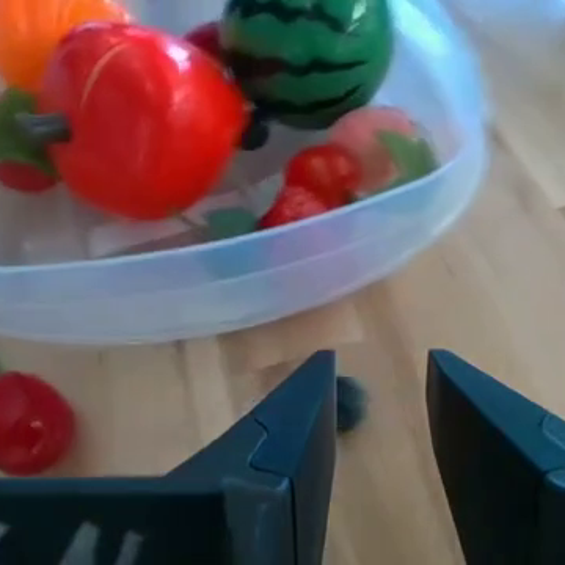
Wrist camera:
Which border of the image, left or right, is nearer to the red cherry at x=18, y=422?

Left.

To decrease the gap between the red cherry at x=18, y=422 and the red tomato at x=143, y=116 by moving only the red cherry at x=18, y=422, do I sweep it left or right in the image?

Right.

